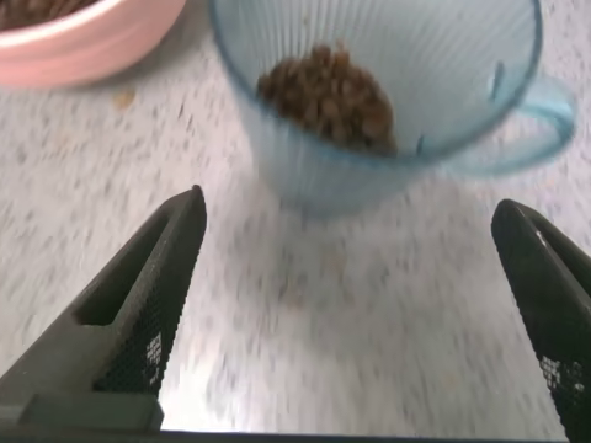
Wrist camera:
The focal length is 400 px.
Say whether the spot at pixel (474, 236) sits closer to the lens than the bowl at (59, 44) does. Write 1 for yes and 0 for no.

0

